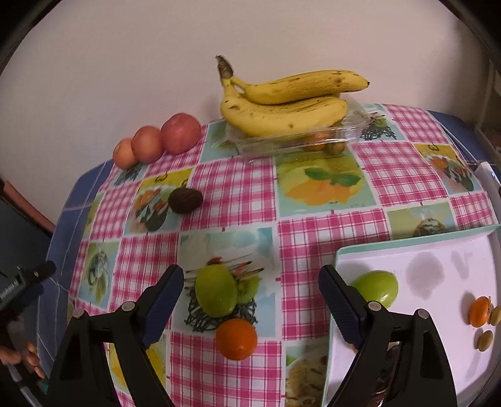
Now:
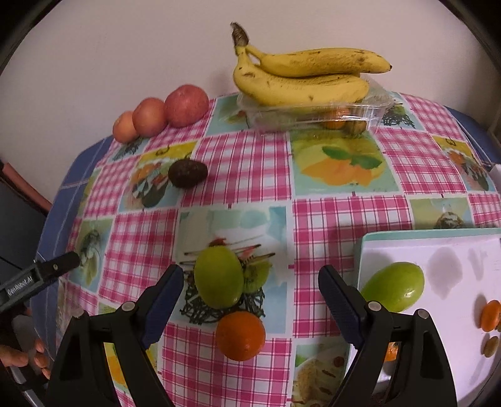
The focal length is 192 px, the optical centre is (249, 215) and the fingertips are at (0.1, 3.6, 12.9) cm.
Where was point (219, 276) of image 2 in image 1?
[216, 289]
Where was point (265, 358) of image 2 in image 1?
[259, 358]
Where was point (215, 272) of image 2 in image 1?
[212, 286]
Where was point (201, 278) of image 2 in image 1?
[201, 292]
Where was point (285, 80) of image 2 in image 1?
[268, 109]
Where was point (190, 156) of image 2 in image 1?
[187, 183]
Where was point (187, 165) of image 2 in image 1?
[184, 194]
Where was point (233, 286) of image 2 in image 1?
[229, 297]
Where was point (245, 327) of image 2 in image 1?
[239, 331]
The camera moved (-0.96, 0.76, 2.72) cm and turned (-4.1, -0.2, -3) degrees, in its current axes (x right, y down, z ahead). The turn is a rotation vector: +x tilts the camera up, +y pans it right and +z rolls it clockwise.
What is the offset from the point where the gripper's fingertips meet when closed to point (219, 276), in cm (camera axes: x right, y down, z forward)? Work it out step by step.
Match in image 1: (216, 289)
Lens distortion: small
Corrected for the turn = (216, 289) rotated by (4.1, 0.2, 3) degrees = (214, 272)
Parallax in x = 214 - 219 = -5 px, too small to triangulate
Depth by eye: about 13.1 cm
Right of the camera: about -2.1 cm
Down from the camera: about 4.4 cm
From the fingertips = (right, down, depth) - fingertips = (-2.1, 4.4, 13.1) - (0.1, 3.6, 12.9) = (-2.2, 0.8, 0.2) cm
Between the fingers? maybe
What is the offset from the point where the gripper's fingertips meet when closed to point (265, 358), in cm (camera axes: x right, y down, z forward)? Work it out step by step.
Match in image 1: (259, 358)
Lens distortion: too large to triangulate
Depth by eye: about 12.4 cm
Right of the camera: about 1.2 cm
Down from the camera: about 11.6 cm
From the fingertips = (right, down, depth) - fingertips = (1.2, 11.6, 12.4) - (0.1, 3.6, 12.9) = (1.1, 8.0, -0.5) cm
Between the fingers? no
